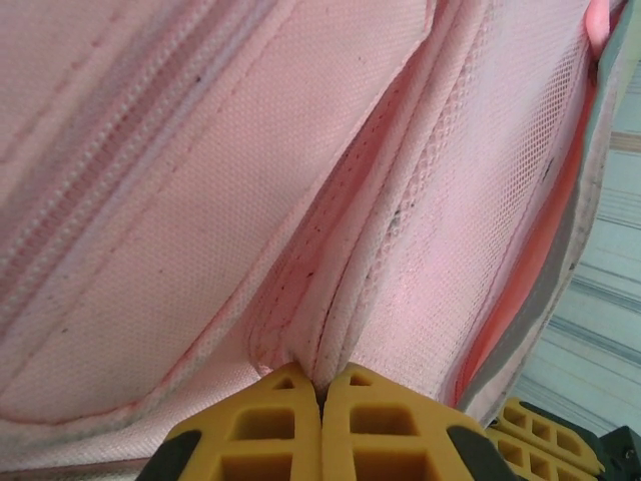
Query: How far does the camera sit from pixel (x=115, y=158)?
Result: about 6.0 cm
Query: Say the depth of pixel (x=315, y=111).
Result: about 7.7 cm
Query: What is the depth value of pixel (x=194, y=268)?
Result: about 7.7 cm
